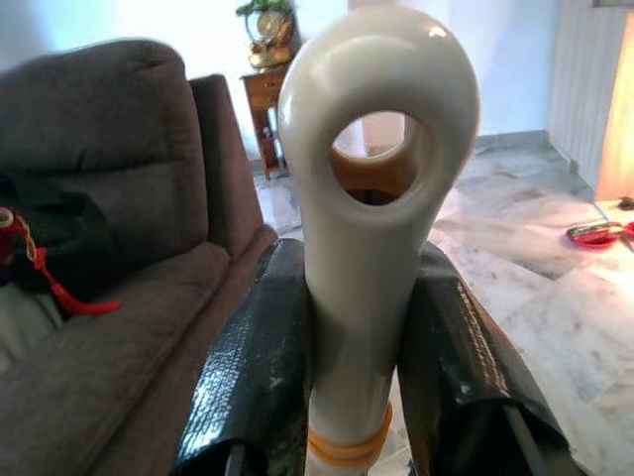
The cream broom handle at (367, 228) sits 2.4 in from the camera.
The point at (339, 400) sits 3.5 in from the camera.
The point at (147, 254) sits 32.8 in from the camera.
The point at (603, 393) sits 40.3 in from the camera.
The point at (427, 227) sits 2.6 in from the camera.
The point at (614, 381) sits 41.3 in from the camera.
